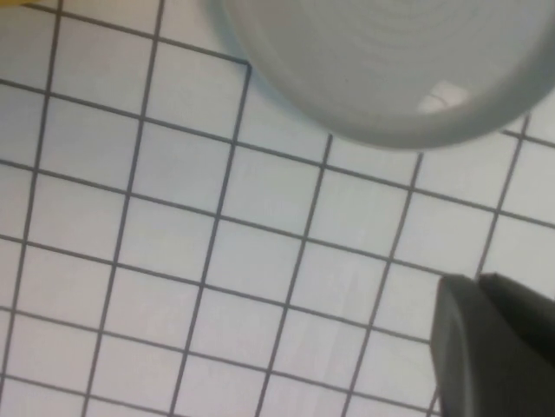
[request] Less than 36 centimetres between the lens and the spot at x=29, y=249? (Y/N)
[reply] Y
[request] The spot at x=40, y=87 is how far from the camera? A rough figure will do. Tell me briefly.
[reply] 27 centimetres.
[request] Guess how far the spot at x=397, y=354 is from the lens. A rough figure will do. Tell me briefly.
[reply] Looks like 30 centimetres.
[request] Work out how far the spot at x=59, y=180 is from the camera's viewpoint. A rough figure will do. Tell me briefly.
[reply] Approximately 28 centimetres.
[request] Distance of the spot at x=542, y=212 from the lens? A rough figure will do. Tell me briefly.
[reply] Estimated at 29 centimetres.
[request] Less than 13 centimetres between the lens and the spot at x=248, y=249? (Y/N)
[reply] N
